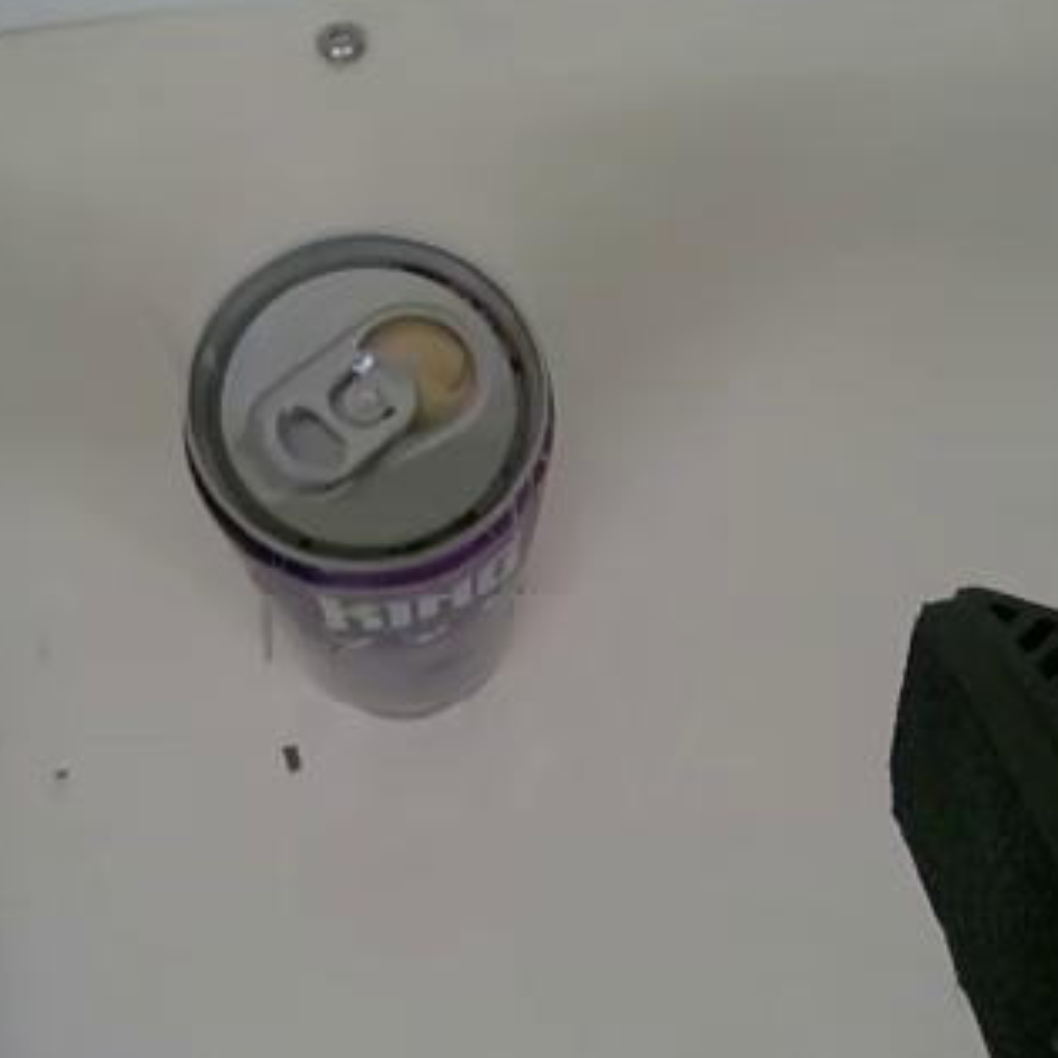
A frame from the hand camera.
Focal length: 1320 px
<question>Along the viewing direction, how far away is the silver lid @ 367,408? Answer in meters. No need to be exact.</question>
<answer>0.19 m</answer>
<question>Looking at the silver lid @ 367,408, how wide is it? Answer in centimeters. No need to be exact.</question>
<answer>4 cm</answer>
